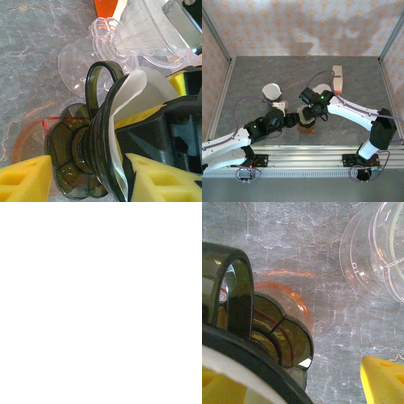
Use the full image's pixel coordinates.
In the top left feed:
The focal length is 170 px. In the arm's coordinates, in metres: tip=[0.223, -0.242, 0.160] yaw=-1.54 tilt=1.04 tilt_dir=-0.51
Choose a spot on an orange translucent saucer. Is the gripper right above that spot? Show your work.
Orange translucent saucer: pixel (28, 139)
Going straight down, the gripper lands at: (87, 162)
Gap right in the picture ~ 0.021 m (measured parallel to the ground, though from here the point appears left of the landing spot)
Gap up in the picture ~ 0.033 m
Picture right, in the arm's axes = (cos(yaw), sin(yaw)) = (cos(-1.54), sin(-1.54)) = (0.031, -1.000)
Picture up, in the arm's axes = (-sin(yaw), cos(yaw)) = (1.000, 0.031)
Move = gap right * picture right + gap up * picture up = 0.021 * (0.031, -1.000) + 0.033 * (1.000, 0.031) = (0.034, -0.020) m
Goal = tip + move = (0.223, -0.242) + (0.034, -0.020) = (0.257, -0.262) m
Length of the move = sqrt(0.034**2 + (-0.020)**2) = 0.039 m
Lined up (within 0.02 m)? 0.039 >= 0.02, so no
